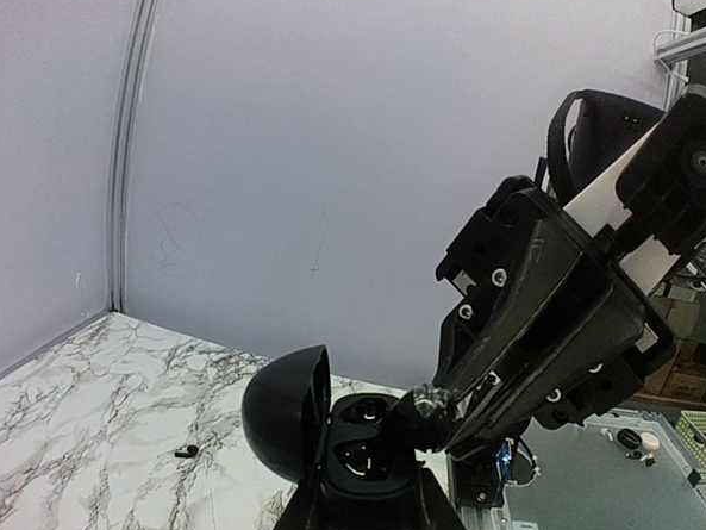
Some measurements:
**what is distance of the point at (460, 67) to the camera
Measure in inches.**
Looks like 23.8 inches.

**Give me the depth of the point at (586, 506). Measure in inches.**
Roughly 17.6 inches from the viewpoint.

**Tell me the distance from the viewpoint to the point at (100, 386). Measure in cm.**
About 52.8 centimetres from the camera.

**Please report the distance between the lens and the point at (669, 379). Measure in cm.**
It's roughly 229.2 centimetres from the lens.

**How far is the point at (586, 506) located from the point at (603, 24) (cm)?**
Best guess: 80.4 centimetres.

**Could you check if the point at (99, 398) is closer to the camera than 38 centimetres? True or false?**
False

